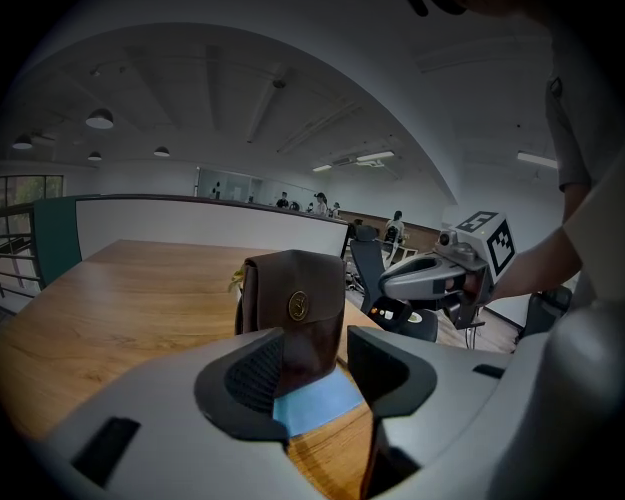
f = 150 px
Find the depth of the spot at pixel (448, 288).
~14.8 cm
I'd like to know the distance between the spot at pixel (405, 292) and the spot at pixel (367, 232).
~107.4 cm
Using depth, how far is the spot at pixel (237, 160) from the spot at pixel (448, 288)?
~593.6 cm
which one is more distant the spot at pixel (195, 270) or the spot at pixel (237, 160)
The spot at pixel (237, 160)
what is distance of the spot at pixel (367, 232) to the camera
~117.3 cm
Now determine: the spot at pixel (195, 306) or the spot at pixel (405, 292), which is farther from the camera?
The spot at pixel (195, 306)
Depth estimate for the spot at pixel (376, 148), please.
~334.6 cm
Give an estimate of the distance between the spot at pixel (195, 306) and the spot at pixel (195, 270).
~20.9 cm
